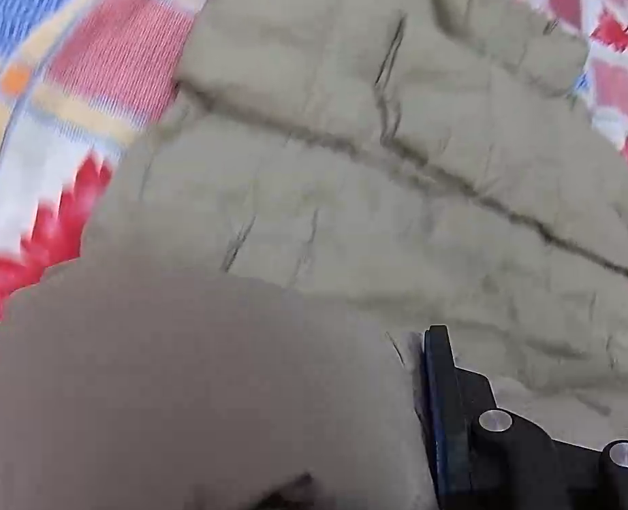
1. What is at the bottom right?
It is a black gripper part with round silver fasteners.
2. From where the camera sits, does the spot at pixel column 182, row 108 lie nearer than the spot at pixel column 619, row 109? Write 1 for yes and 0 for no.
1
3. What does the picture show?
A wrinkled khaki piece of fabric lies on a multicolored patterned cloth, with part of a black gripper and a blurry grey-brown shape in the foreground.
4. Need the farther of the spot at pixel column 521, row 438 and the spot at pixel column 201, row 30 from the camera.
the spot at pixel column 201, row 30
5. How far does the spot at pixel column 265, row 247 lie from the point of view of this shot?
22.7 cm
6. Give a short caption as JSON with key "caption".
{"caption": "Creased khaki fabric on a colorful patterned cloth"}
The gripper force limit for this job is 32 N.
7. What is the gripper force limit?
The gripper force limit is 32 N.
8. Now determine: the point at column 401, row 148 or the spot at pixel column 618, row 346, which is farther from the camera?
the spot at pixel column 618, row 346
